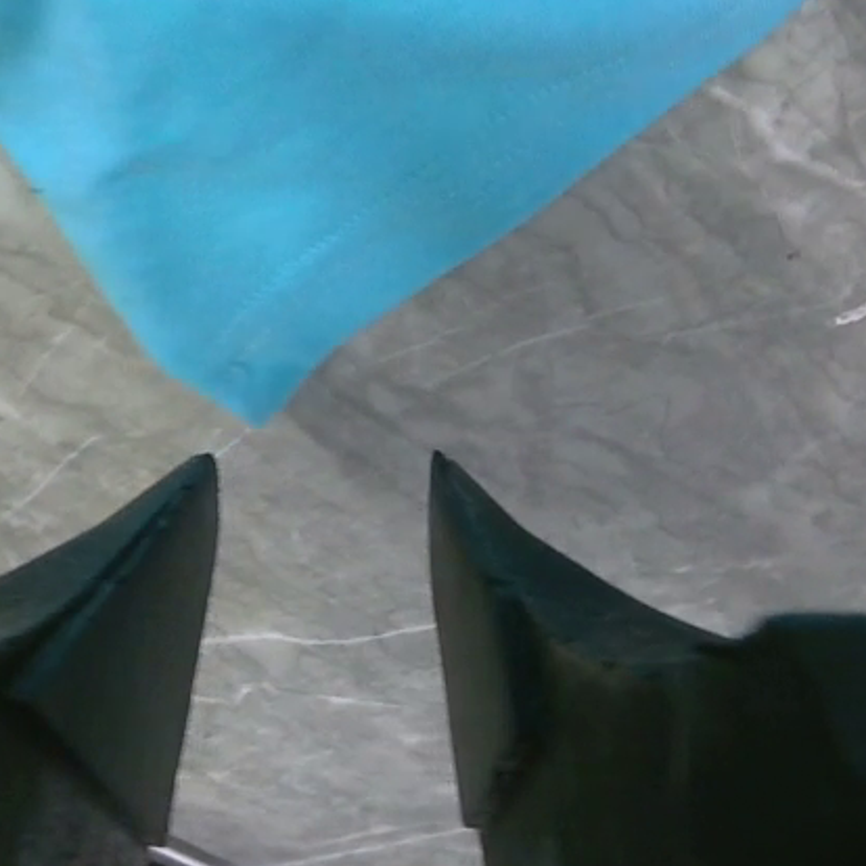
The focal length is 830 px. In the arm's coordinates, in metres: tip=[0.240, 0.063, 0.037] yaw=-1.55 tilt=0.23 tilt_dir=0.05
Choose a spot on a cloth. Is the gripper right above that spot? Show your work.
Cloth: pixel (279, 95)
Spot straight below the gripper: (325, 382)
Error right in the image: about -0.006 m
Error up in the image: about 0.062 m
Image right, in the arm's axes = (cos(yaw), sin(yaw)) = (cos(-1.55), sin(-1.55)) = (0.021, -1.000)
Image up, in the arm's axes = (-sin(yaw), cos(yaw)) = (1.000, 0.021)
Move = error right * image right + error up * image up = -0.006 * (0.021, -1.000) + 0.062 * (1.000, 0.021) = (0.062, 0.007) m
Target = tip + move = (0.240, 0.063) + (0.062, 0.007) = (0.302, 0.070) m
Distance to move = sqrt(0.062^2 + 0.007^2) = 0.062 m
Lined up (within 0.02 m)? 0.062 >= 0.02, so no
